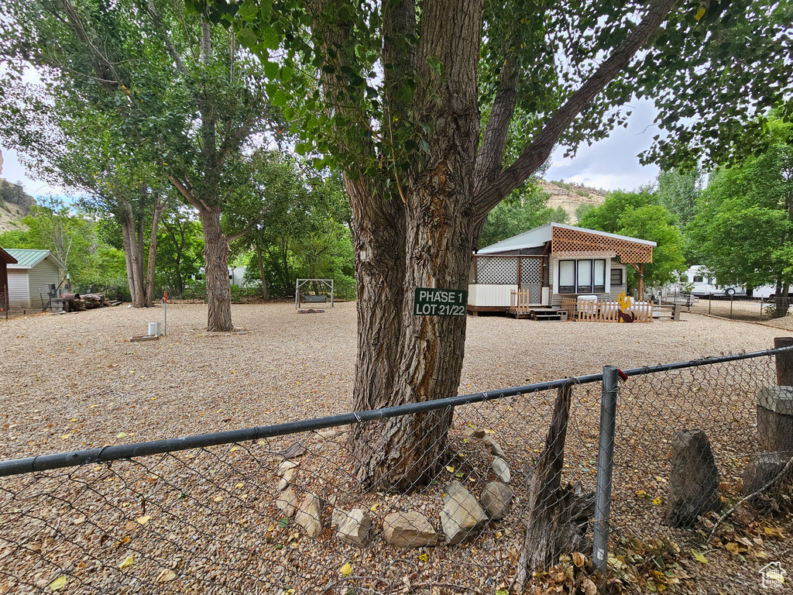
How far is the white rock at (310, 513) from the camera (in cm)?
188.8
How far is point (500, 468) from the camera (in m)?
2.14
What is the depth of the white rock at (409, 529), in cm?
171.5
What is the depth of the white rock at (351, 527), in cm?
173.8
